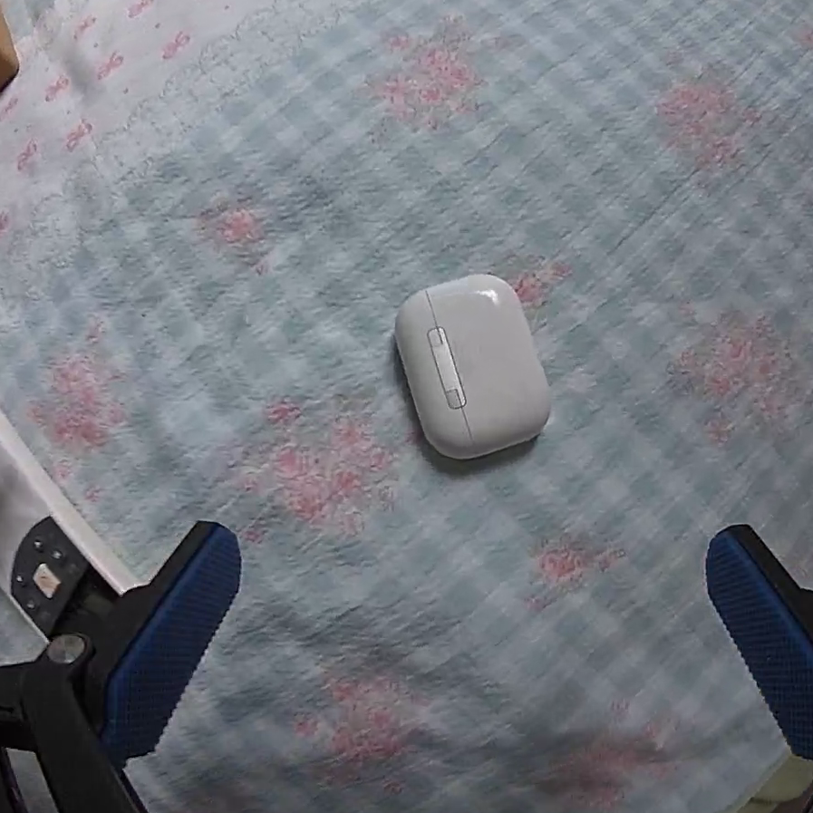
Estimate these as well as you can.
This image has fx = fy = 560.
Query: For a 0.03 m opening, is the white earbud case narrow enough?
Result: no
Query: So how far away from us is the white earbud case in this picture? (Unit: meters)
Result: Roughly 0.175 m.
